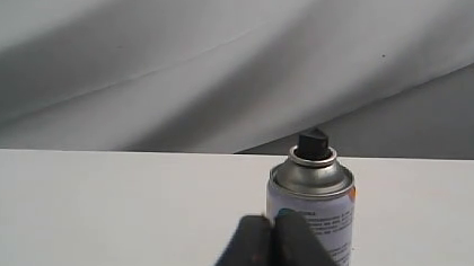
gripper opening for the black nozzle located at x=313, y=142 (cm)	2.0
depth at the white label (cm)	34.9
